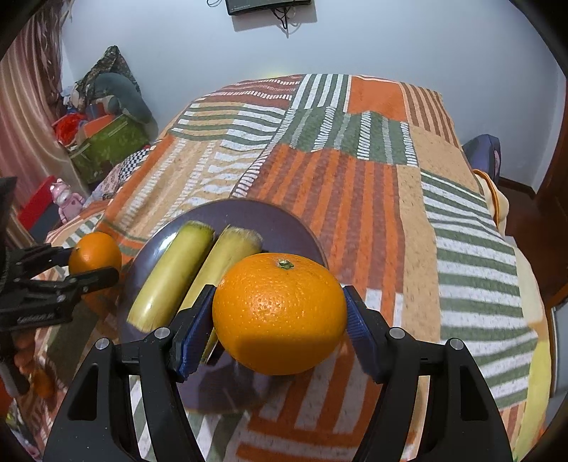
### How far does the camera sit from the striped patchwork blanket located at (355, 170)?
0.250 meters.

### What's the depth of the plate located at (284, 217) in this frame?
0.191 meters.

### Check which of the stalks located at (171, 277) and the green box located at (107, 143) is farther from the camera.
The green box.

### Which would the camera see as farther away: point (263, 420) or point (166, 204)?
Point (166, 204).

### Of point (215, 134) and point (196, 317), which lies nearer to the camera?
Point (196, 317).

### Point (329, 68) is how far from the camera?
0.841 meters.

